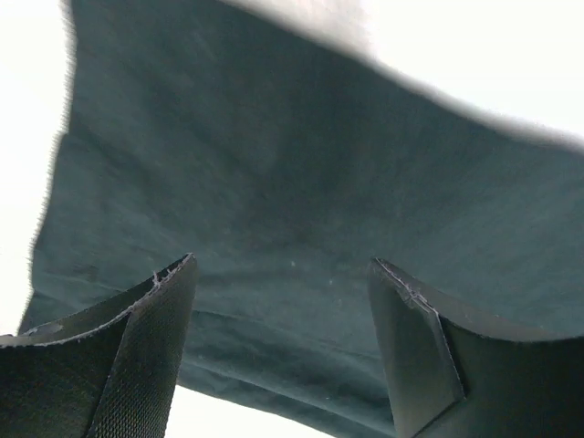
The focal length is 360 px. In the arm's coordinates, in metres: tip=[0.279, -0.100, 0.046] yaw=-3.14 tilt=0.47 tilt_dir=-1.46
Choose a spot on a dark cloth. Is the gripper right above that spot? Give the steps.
Dark cloth: pixel (301, 182)
Spot straight below the gripper: (288, 232)
Gap right in the picture ~ 0.006 m
Gap up in the picture ~ 0.026 m
Picture right, in the arm's axes = (cos(yaw), sin(yaw)) = (cos(-3.14), sin(-3.14)) = (-1.000, -0.002)
Picture up, in the arm's axes = (-sin(yaw), cos(yaw)) = (0.002, -1.000)
Move = gap right * picture right + gap up * picture up = 0.006 * (-1.000, -0.002) + 0.026 * (0.002, -1.000) = (-0.006, -0.026) m
Target = tip + move = (0.279, -0.100) + (-0.006, -0.026) = (0.273, -0.126) m
Distance to move = sqrt((-0.006)**2 + (-0.026)**2) = 0.027 m
Lined up (within 0.02 m)? 0.027 >= 0.02, so no
